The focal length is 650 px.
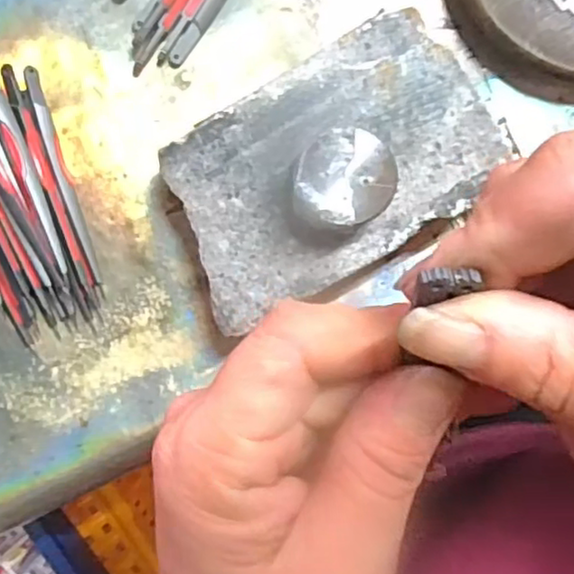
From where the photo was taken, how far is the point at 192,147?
245 millimetres

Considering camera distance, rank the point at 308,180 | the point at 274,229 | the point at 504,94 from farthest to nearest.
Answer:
the point at 504,94 → the point at 274,229 → the point at 308,180

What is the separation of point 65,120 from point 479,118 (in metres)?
0.17

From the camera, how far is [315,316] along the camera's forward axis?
157 mm

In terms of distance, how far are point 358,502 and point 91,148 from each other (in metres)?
0.20

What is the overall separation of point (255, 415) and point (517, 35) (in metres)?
0.20

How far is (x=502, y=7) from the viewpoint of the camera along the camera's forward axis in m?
0.26

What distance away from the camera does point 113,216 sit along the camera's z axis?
284 mm

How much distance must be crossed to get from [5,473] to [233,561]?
0.19 metres

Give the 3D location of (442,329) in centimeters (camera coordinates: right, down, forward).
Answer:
(3.0, 0.8, 13.4)

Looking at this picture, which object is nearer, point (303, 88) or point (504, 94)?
point (303, 88)

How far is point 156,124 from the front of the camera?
282 mm

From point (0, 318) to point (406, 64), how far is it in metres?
0.20

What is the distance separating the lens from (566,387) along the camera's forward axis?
132mm

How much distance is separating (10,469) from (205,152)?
178 mm

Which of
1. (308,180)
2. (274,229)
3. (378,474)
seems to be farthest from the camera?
(274,229)

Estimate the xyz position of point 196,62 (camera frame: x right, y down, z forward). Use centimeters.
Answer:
(-4.0, -10.0, 27.7)

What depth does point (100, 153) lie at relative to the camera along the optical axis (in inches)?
11.10

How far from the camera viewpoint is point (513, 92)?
0.28 m

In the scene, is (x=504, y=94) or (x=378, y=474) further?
(x=504, y=94)

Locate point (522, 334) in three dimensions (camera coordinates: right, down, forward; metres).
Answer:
(0.044, 0.008, 0.132)

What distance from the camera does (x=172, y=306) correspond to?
291 mm

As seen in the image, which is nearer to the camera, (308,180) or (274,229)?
(308,180)
